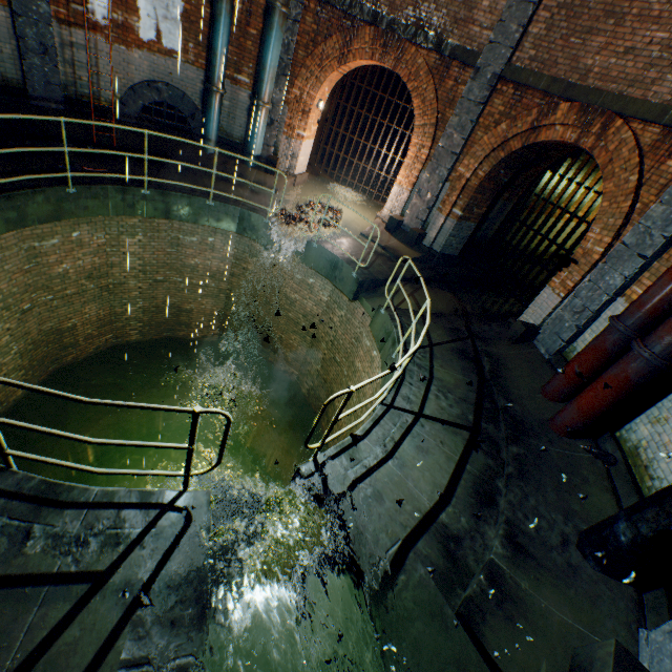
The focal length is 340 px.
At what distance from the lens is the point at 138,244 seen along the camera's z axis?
870 cm

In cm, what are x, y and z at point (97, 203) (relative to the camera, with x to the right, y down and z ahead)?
(-516, -287, 725)

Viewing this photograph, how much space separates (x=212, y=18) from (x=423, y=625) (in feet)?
41.4

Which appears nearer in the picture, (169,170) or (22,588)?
(22,588)

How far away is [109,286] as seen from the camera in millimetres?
9000

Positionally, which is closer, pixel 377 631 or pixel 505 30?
pixel 377 631

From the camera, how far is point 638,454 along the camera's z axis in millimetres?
4766

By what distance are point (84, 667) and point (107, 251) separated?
28.0 ft

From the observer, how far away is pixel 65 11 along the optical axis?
7.54 metres

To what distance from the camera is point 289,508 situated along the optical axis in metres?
3.92

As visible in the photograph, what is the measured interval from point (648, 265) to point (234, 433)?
1450cm

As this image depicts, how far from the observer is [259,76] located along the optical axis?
9344 millimetres

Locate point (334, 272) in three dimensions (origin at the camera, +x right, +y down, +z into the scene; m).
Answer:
(-0.04, -1.65, 8.70)

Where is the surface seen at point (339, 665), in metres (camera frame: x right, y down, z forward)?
(0.03, 2.76, 2.82)

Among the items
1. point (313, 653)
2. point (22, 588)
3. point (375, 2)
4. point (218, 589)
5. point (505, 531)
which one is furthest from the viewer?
point (375, 2)

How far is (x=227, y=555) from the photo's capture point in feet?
10.8

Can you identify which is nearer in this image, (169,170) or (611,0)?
(611,0)

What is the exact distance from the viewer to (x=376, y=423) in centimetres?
471

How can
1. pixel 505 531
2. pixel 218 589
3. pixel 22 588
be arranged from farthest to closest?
1. pixel 505 531
2. pixel 218 589
3. pixel 22 588

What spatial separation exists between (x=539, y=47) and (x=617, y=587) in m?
10.1

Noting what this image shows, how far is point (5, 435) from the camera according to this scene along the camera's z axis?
26.6 feet

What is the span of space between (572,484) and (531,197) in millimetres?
9371

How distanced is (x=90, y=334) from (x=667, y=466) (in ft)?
40.3
